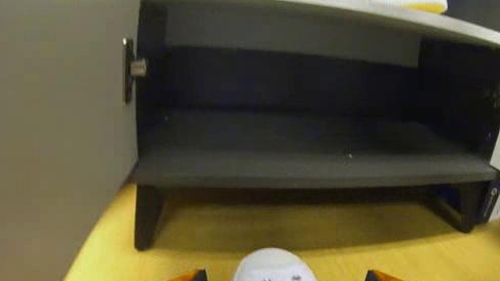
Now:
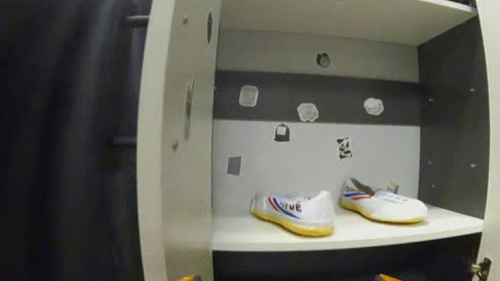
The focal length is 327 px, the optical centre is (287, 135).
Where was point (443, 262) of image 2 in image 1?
[455, 105]
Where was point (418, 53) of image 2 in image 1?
out of view
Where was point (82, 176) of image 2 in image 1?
hidden
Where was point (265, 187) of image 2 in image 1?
out of view
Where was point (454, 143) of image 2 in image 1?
out of view
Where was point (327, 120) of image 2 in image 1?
out of view
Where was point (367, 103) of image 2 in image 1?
out of view
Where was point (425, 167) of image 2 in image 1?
out of view
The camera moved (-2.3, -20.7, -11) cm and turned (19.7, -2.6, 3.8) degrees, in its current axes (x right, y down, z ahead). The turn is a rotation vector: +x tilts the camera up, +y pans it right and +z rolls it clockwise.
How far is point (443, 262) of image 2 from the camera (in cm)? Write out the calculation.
In image 1: (455, 105)
Lens distortion: too large to triangulate
Depth ~ 57.5 cm
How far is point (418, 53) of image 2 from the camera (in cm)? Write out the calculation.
In image 1: out of view, so can't triangulate
Depth ~ 74.8 cm
